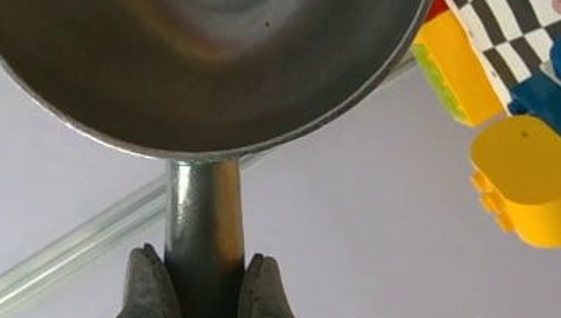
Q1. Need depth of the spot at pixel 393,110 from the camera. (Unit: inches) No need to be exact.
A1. approx. 28 inches

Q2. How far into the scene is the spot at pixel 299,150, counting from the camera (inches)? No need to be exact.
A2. approx. 29 inches

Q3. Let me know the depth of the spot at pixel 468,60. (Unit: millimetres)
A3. approx. 586 millimetres

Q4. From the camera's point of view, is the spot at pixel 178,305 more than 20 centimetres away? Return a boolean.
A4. false

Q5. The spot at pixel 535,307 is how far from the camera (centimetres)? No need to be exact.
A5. approx. 61 centimetres

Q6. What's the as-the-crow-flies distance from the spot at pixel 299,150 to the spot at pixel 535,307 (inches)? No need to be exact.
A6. approx. 11 inches

